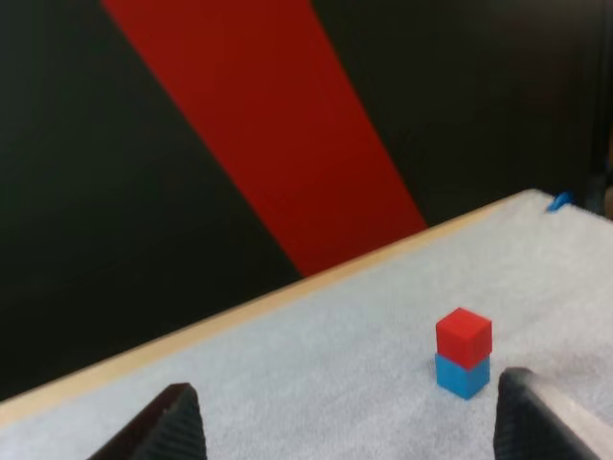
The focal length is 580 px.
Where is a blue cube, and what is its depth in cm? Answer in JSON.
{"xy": [463, 375], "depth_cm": 55.5}
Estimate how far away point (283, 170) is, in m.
1.056
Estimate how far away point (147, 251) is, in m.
0.981
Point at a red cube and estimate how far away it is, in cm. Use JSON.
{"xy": [465, 336], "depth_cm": 53.0}
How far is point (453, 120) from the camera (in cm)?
118.1
